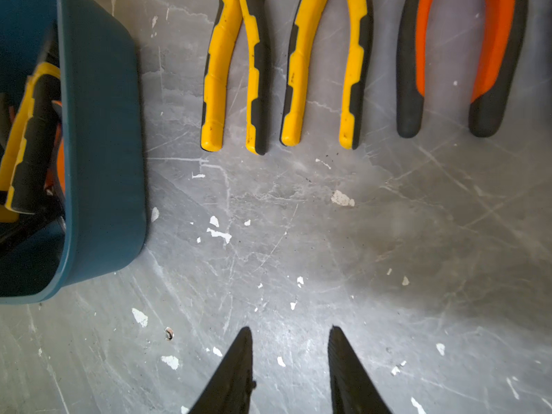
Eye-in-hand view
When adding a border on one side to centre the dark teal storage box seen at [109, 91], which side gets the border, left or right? left
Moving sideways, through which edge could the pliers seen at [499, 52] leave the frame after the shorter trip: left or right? right
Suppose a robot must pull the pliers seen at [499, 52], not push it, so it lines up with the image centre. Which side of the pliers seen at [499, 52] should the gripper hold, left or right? left
